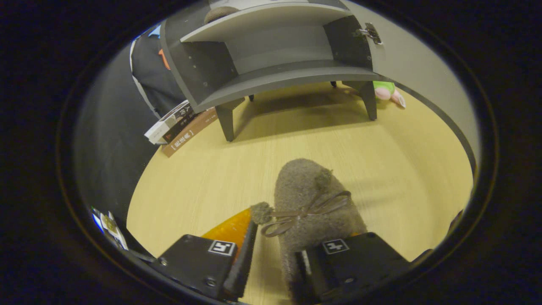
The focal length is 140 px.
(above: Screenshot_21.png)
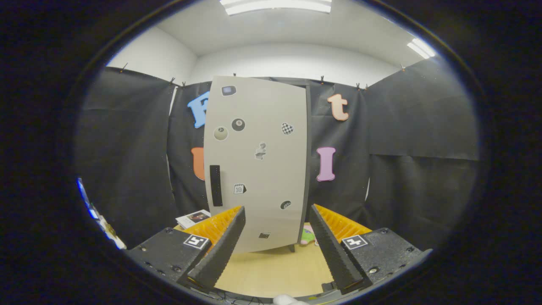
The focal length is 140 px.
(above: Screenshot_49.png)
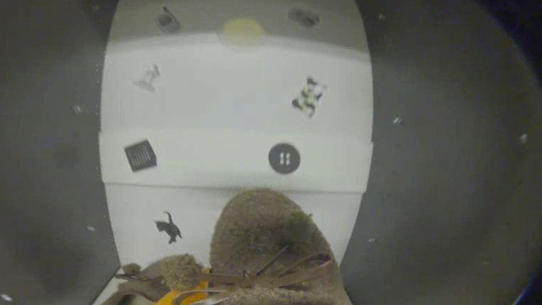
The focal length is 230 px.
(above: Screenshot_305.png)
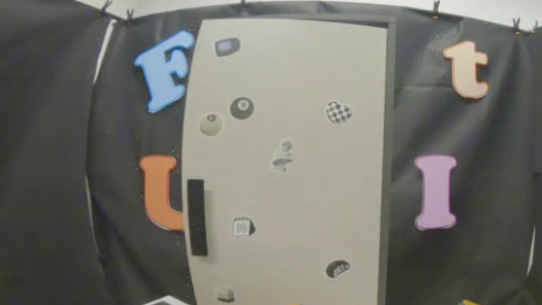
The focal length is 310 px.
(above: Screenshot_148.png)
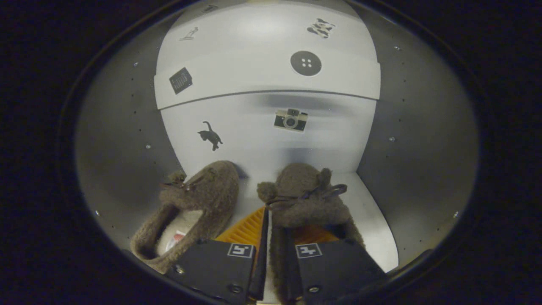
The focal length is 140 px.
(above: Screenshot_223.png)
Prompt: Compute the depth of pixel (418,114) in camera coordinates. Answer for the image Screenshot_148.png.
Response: 102.3 centimetres

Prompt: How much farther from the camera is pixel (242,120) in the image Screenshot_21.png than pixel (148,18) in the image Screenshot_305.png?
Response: 18.8 centimetres

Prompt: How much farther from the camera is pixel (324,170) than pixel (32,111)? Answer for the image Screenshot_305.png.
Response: 17.3 centimetres

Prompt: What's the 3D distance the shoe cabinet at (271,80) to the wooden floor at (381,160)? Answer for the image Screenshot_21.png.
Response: 26.0 centimetres

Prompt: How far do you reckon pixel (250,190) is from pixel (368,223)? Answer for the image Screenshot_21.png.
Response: 19.2 centimetres

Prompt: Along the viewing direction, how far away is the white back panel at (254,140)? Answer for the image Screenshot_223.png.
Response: 19.3 centimetres

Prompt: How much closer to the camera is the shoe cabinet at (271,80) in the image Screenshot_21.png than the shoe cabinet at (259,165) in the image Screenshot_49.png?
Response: 19.0 centimetres

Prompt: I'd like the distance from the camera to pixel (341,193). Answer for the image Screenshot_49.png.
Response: 100.4 centimetres

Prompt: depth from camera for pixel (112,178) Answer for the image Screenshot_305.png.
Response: 22.9 centimetres

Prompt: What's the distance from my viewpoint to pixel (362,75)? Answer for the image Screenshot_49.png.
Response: 101.3 centimetres

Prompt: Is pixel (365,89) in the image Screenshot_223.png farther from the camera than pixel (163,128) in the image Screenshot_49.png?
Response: no

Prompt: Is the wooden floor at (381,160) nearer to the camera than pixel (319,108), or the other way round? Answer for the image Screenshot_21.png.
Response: the wooden floor at (381,160)

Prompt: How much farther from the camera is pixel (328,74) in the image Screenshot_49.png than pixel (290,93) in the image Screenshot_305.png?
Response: 80.0 centimetres

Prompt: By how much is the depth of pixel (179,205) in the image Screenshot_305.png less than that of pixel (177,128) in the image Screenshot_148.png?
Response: 87.9 centimetres

